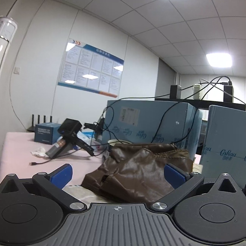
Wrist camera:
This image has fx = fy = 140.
Tell me the distance between the camera and the brown leather garment at (137, 168). In centimetres, please. Tell me briefly. That's 34.0 cm.
What distance is there between the stand at (69, 132) and the blue box at (46, 132)? In centimetres, please. Tell me briefly. About 23.4 cm.
So how far is the brown leather garment at (137, 168) from the point at (209, 202)? In centimetres, please. Tell me briefly. Estimated: 29.5 cm.
How far is the stand at (69, 132) from where the picture was taken? In centimetres, please. Tell me briefly. Approximately 51.1 cm.
From where this photo was taken, how far away is the blue box at (46, 132)? In centimetres, please. Tell me briefly. Looks like 65.2 cm.
